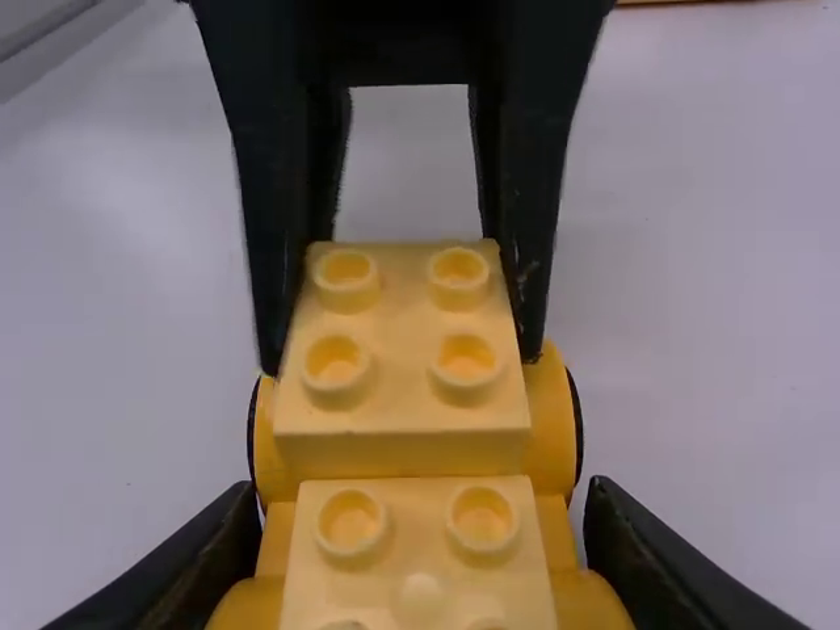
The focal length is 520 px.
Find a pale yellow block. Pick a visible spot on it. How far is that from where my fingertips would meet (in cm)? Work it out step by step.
Where the fingertips would meet: pixel (425, 509), depth ≈ 9.5 cm
Pale yellow block: pixel (429, 554), depth ≈ 6.2 cm
Forward = object depth − fingertip depth = 6.2 − 9.5 = -3.3 cm
Right of the fingertips ≈ 0.0 cm
Down from the fingertips ≈ -0.7 cm
Total distance = √(forward² + right² + down²) = √((-3.3)² + 0.0² + (-0.7)²) = 3.4 cm
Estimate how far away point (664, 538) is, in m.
0.069
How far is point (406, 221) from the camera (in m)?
0.184
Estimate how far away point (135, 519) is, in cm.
11.1
